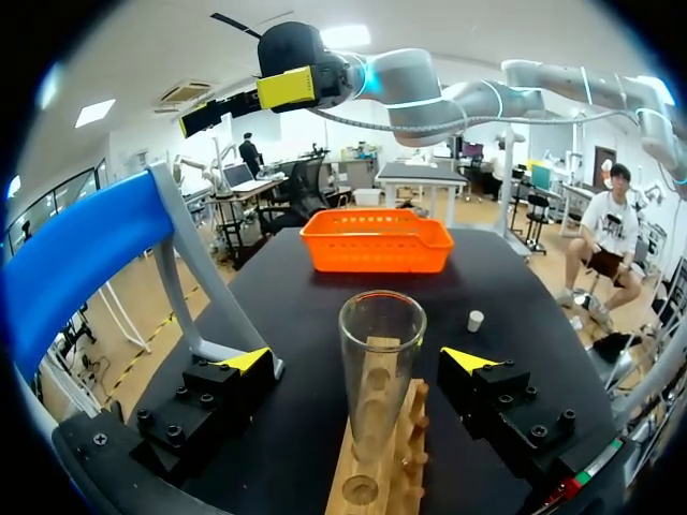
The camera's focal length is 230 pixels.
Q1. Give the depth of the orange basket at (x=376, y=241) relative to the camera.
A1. around 40 cm

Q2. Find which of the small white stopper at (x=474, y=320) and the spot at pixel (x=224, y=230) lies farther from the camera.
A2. the spot at pixel (x=224, y=230)

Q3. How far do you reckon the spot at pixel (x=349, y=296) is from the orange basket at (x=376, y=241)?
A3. around 11 cm

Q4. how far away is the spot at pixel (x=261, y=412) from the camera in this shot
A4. around 21 cm

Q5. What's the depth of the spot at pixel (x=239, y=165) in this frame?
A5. around 194 cm

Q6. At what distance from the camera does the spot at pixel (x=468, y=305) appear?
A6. around 35 cm

